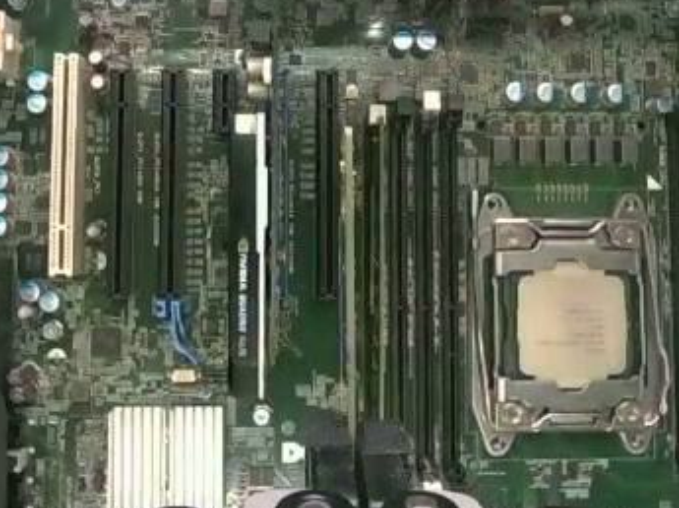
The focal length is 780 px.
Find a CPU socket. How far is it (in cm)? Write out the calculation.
Pixel: (569, 355)
Opposite edges: (564, 219), (570, 430)
Span in the image = sqrt((570 - 564)^2 + (430 - 219)^2) = 211 px
True span ≈ 8.2 cm
Distance from the camera = focal length * true span / span in the image = 780 * 8.2 / 211 = 30.3 cm
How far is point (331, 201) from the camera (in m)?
0.31
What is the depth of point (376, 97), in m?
0.32
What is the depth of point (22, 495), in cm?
29.9
